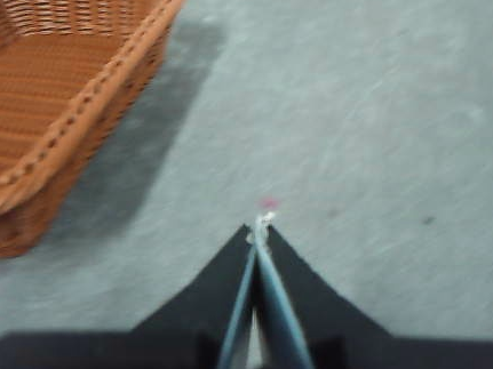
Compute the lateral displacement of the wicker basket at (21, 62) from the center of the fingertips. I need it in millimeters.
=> 192 millimeters left.
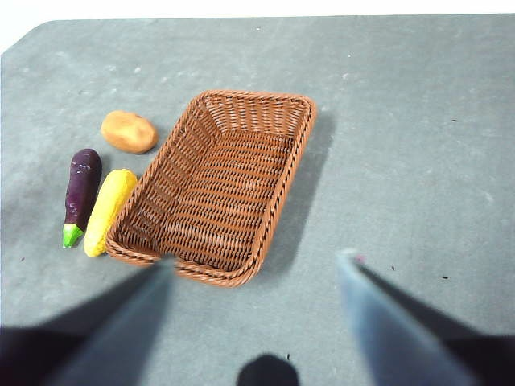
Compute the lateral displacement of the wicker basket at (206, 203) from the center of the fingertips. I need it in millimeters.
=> 75 millimeters left.
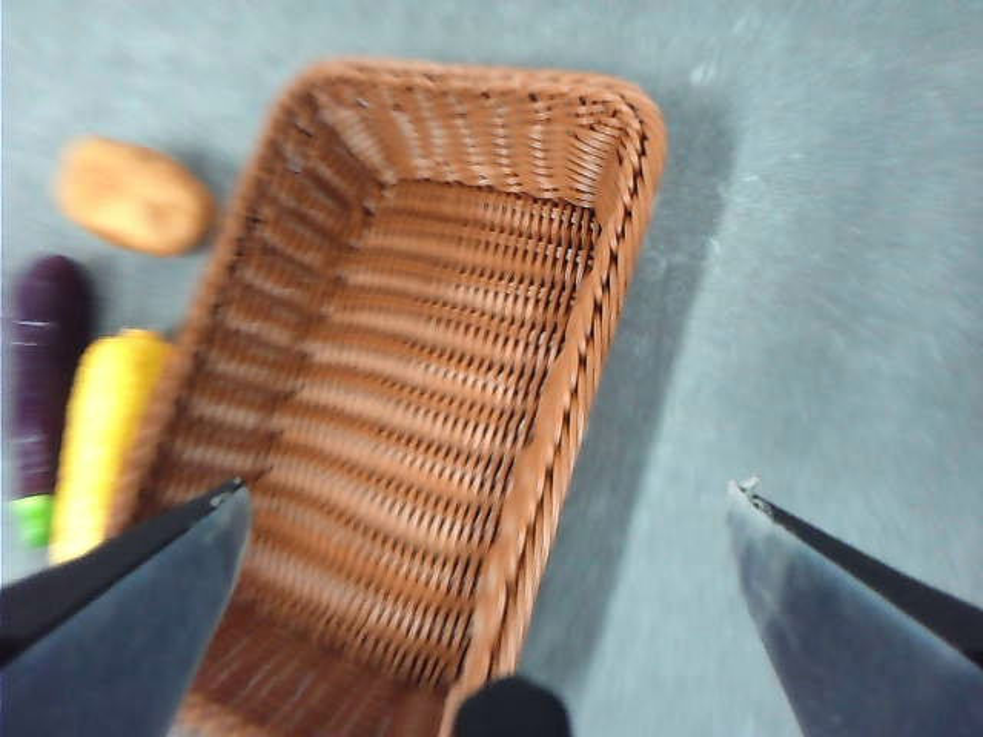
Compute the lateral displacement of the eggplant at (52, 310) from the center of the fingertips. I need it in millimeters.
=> 241 millimeters left.
